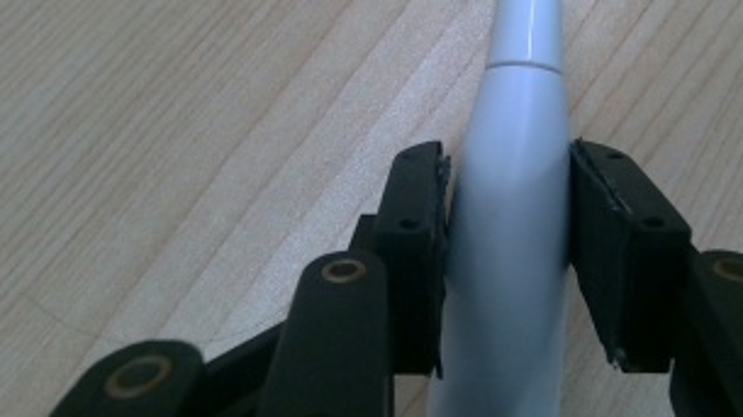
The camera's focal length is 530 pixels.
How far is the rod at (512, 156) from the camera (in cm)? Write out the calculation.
Real size ≈ 1.8 cm
Edge pixels: (460, 153), (565, 161)
Apparent size = √((565 − 460)² + (161 − 153)²) = 105 px
Depth = focal length × real size / apparent size = 530 × 1.8 / 105 = 9.1 cm
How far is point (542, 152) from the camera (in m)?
0.091
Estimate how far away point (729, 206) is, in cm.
11.7
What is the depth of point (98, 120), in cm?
11.9
